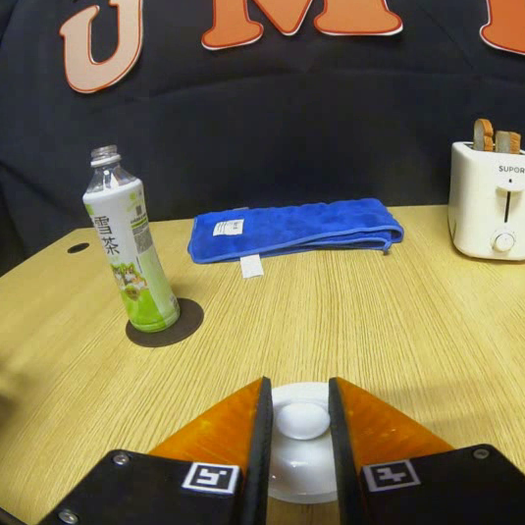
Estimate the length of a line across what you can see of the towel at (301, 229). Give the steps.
Physical size ≈ 36.3 cm
Edges: (190, 237), (397, 223)
Size in pixels = √((397 - 190)² + (237 - 223)²) = 207 px
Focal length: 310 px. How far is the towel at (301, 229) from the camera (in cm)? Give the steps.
Distance from the camera = focal length × physical size / size in pixels = 310 × 36.3 / 207 = 54.4 cm
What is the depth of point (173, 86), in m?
0.551
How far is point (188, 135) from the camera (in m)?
0.612
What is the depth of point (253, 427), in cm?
9.9
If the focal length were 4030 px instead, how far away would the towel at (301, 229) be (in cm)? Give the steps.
Distance from the camera = focal length × physical size / size in pixels = 4030 × 36.3 / 207 = 706.7 cm
